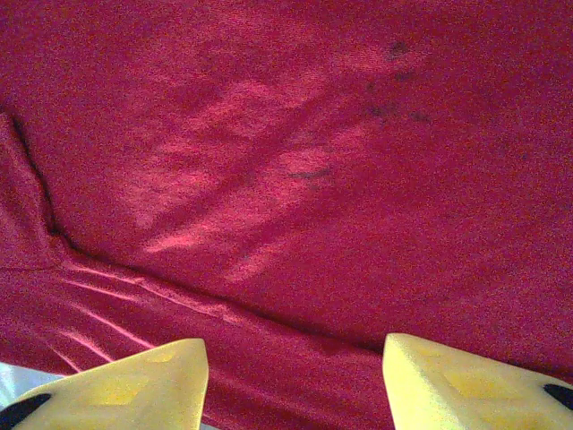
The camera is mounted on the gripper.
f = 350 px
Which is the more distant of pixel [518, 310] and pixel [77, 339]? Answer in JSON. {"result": "pixel [77, 339]"}
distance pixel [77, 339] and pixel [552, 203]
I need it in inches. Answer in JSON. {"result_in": 12.5}
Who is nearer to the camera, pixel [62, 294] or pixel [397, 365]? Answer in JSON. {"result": "pixel [397, 365]"}
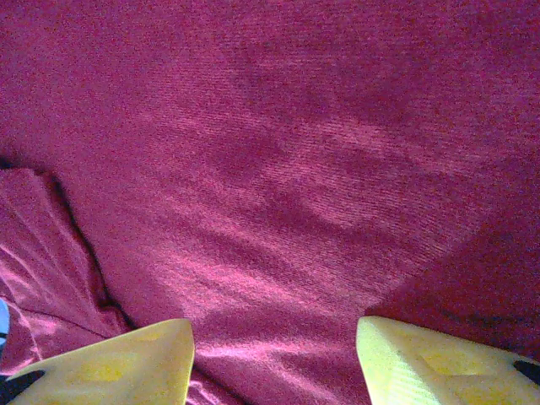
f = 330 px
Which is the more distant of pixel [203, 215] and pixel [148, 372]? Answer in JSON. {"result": "pixel [203, 215]"}
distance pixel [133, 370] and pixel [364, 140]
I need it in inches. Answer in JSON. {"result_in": 2.6}
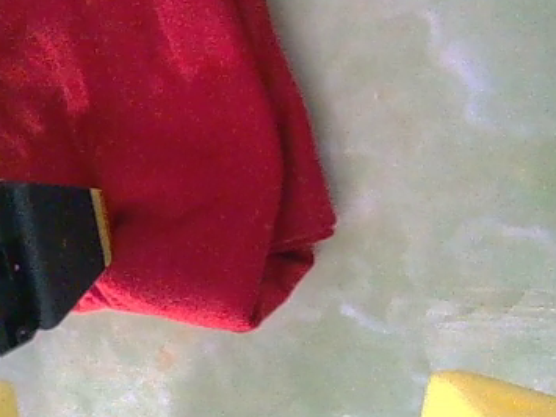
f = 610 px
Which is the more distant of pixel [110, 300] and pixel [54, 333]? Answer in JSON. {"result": "pixel [54, 333]"}
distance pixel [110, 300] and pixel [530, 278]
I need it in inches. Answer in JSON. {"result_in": 6.4}
